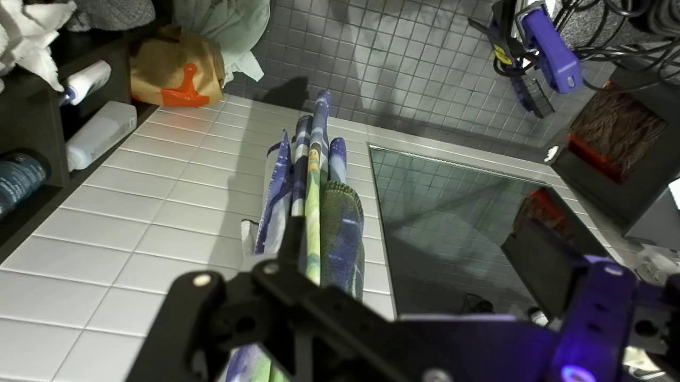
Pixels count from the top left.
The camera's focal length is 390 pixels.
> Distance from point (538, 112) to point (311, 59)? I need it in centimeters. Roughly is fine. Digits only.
89
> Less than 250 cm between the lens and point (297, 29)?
yep
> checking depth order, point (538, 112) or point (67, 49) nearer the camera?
point (538, 112)
